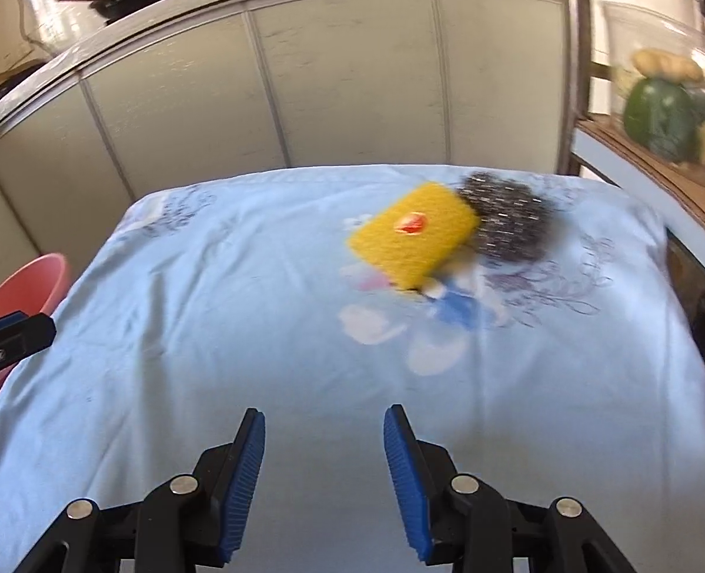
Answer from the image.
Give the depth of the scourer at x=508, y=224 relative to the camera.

Roughly 0.217 metres

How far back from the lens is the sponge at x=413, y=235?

Roughly 0.220 metres

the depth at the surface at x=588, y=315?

Roughly 0.187 metres

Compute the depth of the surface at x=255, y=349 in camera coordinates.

Roughly 0.203 metres

